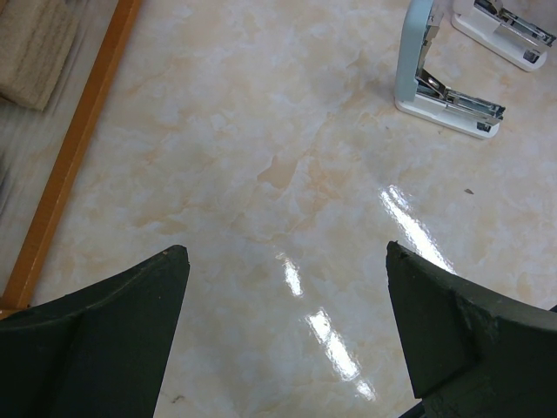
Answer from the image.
> Checking: how far is the spot at <397, 216> from my camera right now?
Options: 18.3 inches | 9.0 inches | 12.8 inches | 6.3 inches
12.8 inches
> Tell me the distance between the spot at <159, 65> and the spot at <50, 285>.
Options: 18.2 inches | 2.4 inches | 9.2 inches | 4.7 inches
9.2 inches
> Tell me how far it is between the spot at <397, 216> and the spot at <173, 228>.
Options: 8.3 inches | 4.0 inches
8.3 inches
> Range to the spot at <87, 238>?
Options: 3.4 inches | 12.3 inches | 6.4 inches
12.3 inches
> For this image, is the spot at <159, 65> less than 10 inches away from the camera?
Options: No | Yes
No
> Quick one: depth of the spot at <50, 285>?
Options: 23.6 inches | 12.0 inches | 6.0 inches | 3.1 inches
12.0 inches
